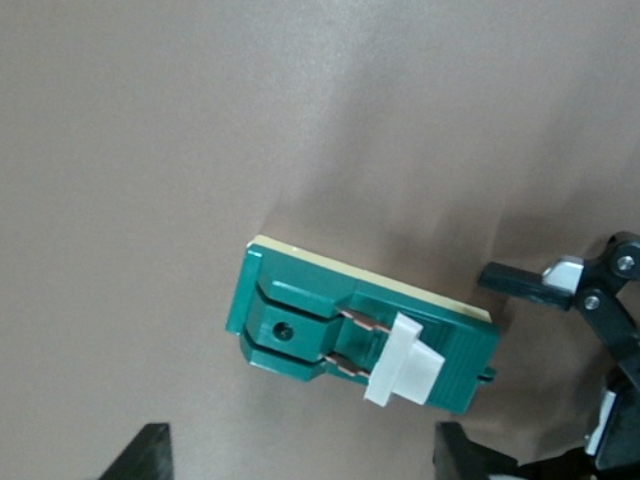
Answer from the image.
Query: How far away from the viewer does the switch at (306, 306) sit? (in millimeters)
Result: 196mm.
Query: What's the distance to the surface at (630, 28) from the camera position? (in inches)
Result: 7.8in.
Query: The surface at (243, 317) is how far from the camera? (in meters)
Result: 0.222m.
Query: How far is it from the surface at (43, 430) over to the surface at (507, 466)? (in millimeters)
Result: 259mm.
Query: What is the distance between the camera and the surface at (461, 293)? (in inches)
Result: 9.2in.
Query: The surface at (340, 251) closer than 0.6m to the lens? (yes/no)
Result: Yes.
